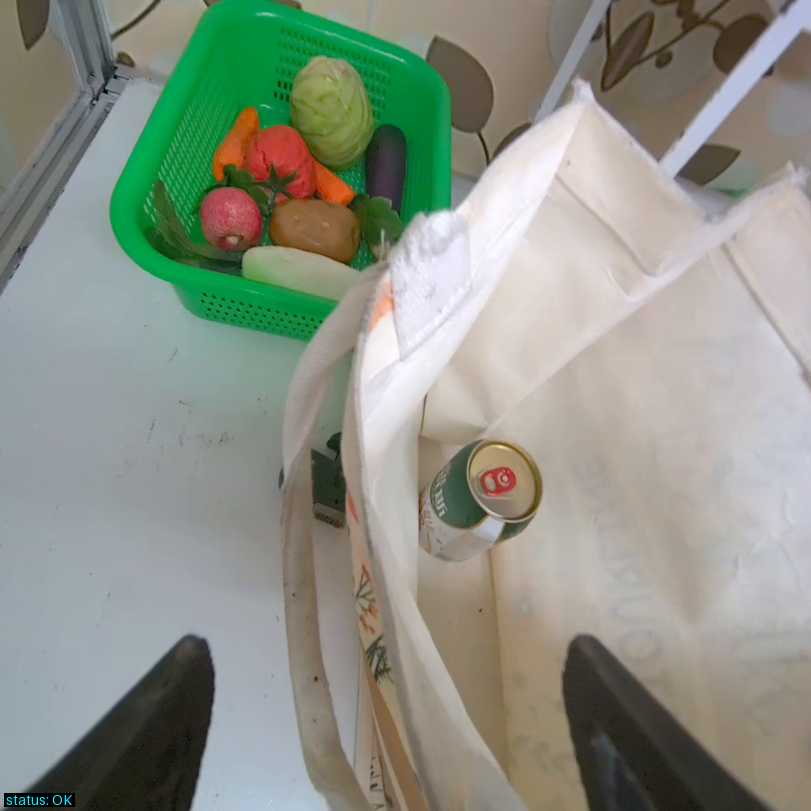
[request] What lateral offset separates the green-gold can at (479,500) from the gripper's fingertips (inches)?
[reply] right: 2.3
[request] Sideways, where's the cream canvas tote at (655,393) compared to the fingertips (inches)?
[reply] right: 6.0
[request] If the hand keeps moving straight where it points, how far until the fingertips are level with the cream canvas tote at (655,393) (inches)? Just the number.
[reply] 6.7
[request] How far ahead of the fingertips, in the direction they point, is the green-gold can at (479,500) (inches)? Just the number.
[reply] 6.7
